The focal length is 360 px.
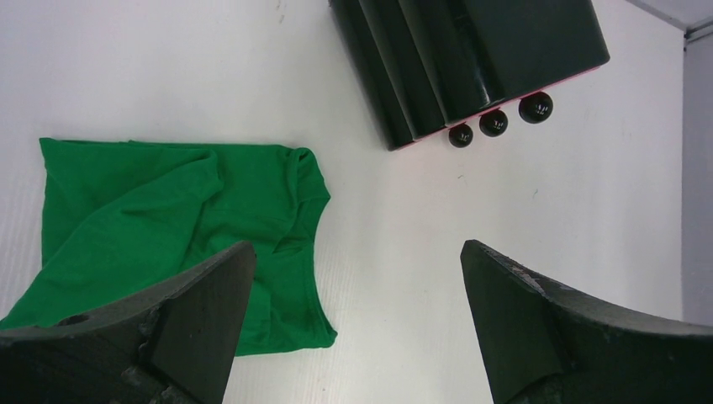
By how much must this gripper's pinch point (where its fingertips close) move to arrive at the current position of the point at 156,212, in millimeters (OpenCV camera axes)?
(-169, -11, 152)

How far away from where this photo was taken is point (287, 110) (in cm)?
40.9

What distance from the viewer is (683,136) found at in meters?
0.695

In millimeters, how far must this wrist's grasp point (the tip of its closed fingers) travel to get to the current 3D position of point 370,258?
289

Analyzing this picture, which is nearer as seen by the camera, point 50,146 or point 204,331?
point 204,331

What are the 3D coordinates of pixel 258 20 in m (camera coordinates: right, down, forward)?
(-0.116, -0.204, 0.404)

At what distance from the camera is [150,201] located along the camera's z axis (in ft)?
0.961

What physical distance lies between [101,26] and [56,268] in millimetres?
232

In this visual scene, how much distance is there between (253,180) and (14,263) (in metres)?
0.211

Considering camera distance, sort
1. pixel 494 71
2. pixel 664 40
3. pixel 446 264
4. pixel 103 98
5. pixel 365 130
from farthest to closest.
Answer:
pixel 664 40 → pixel 446 264 → pixel 365 130 → pixel 103 98 → pixel 494 71

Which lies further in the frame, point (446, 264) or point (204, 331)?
point (446, 264)

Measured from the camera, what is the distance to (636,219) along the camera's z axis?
0.623 m

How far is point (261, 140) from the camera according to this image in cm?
39.6

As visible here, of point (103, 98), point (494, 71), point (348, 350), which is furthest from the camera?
point (348, 350)

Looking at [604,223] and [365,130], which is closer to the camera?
[365,130]

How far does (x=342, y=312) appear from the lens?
416 millimetres

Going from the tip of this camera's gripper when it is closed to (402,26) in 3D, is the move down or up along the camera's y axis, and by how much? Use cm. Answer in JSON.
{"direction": "up", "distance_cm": 18.3}

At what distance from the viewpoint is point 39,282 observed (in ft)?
0.895

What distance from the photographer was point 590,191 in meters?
0.584

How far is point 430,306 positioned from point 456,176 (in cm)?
17.4

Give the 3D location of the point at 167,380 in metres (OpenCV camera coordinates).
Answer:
(-0.044, 0.040, 0.082)

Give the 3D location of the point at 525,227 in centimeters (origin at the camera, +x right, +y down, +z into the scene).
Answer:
(23.7, 3.6, 52.6)

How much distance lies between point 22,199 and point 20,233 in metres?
0.029

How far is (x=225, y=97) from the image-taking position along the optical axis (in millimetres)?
385

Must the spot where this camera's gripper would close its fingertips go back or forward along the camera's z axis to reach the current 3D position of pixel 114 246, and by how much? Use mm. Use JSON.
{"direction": "forward", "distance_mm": 140}

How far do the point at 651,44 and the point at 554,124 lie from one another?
32.2 cm

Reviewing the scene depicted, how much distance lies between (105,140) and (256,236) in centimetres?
16.7
